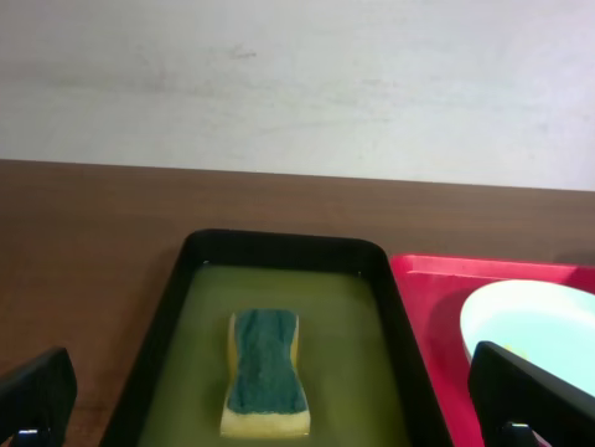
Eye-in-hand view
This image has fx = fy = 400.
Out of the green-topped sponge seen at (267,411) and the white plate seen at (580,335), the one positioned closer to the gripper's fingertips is the green-topped sponge.
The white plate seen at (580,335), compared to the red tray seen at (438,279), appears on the right side in the image.
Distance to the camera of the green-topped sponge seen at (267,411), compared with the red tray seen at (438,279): closer.
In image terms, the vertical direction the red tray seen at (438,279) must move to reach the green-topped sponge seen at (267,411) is down.
